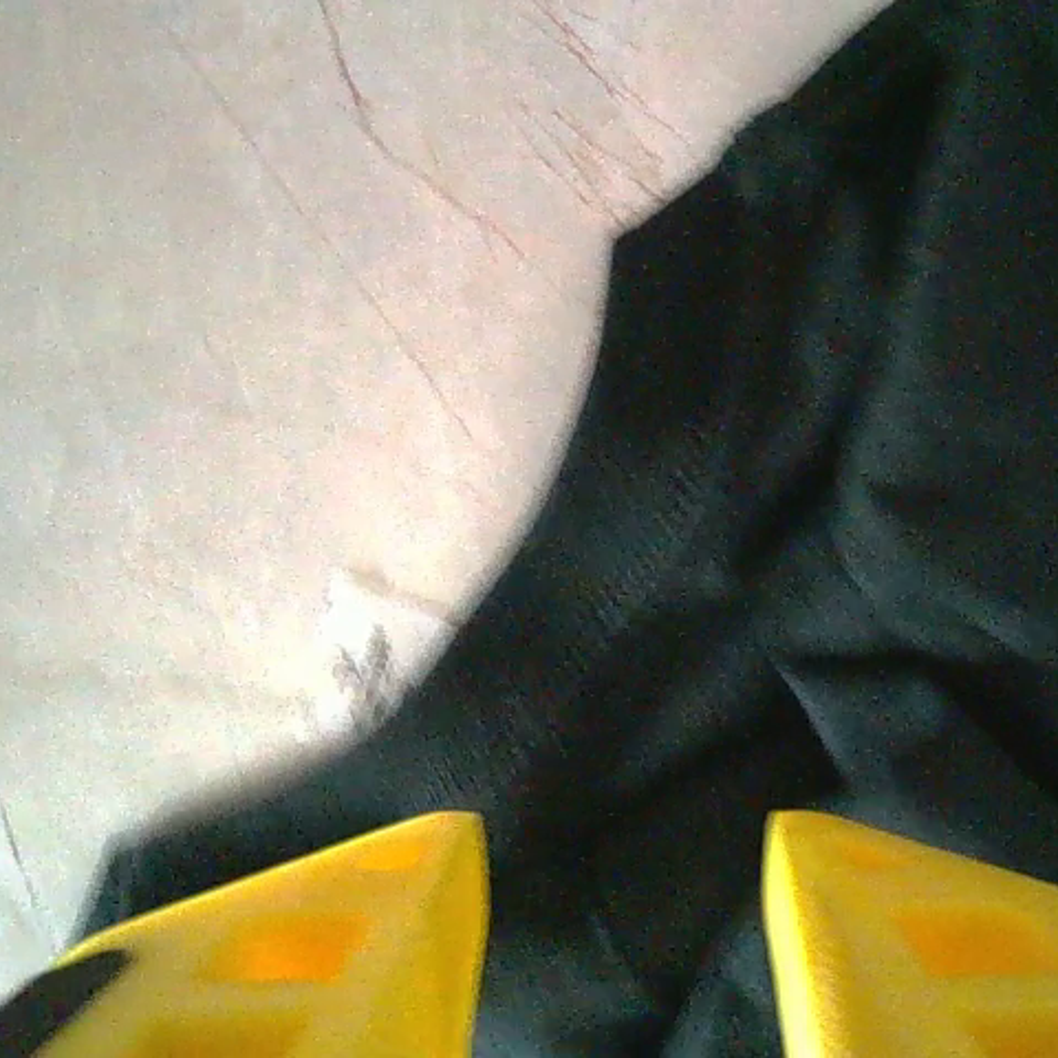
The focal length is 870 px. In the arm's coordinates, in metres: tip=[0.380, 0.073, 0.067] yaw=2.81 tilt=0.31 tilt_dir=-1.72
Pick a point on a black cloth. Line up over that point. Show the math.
Black cloth: pixel (931, 534)
Where the gripper would land: (639, 712)
Gap right in the picture ≈ 0.040 m
Gap up in the picture ≈ 0.031 m
Picture right, in the arm's axes = (cos(yaw), sin(yaw)) = (cos(2.81), sin(2.81)) = (-0.946, 0.326)
Picture up, in the arm's axes = (-sin(yaw), cos(yaw)) = (-0.326, -0.946)
Move = gap right × picture right + gap up × picture up = 0.040 × (-0.946, 0.326) + 0.031 × (-0.326, -0.946) = (-0.048, -0.016) m
Target = tip + move = (0.380, 0.073) + (-0.048, -0.016) = (0.332, 0.057) m
Distance to move = √((-0.048)² + (-0.016)²) = 0.051 m
Already lined up (within 0.02 m)? 0.051 ≥ 0.02, so no
